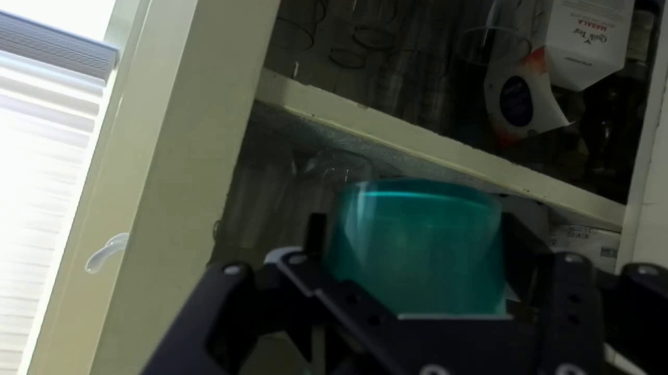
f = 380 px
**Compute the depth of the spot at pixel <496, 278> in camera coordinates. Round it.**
about 15 centimeters

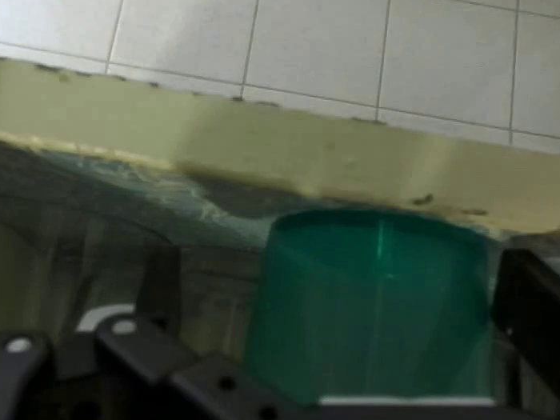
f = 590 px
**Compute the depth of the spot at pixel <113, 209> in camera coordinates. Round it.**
about 19 centimeters

